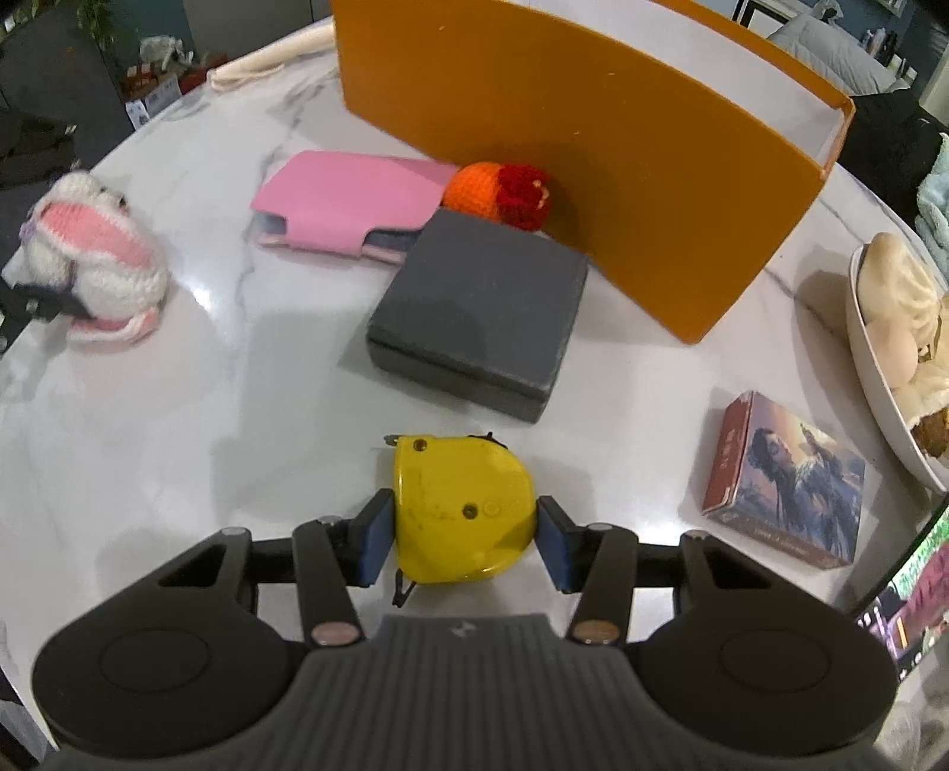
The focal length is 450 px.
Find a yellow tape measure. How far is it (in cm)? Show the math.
Pixel: (460, 503)
Edge pixels: (463, 436), (466, 581)
Size in pixels = √((466 - 463)² + (581 - 436)²) = 145 px
Physical size ≈ 4.5 cm
Depth = focal length × physical size / size in pixels = 450 × 4.5 / 145 = 14.0 cm
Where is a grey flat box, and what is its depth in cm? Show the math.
Pixel: (480, 309)
Edge pixels: (392, 278), (568, 341)
Size in pixels = √((568 - 392)² + (341 - 278)²) = 187 px
Physical size ≈ 7.2 cm
Depth = focal length × physical size / size in pixels = 450 × 7.2 / 187 = 17.3 cm
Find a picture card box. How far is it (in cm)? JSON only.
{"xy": [788, 480], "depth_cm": 15.1}
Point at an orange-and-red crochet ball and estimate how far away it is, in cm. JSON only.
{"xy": [503, 190], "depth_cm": 18.4}
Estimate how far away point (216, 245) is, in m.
0.22
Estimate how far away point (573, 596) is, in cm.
15.5
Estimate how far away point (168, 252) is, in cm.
21.6
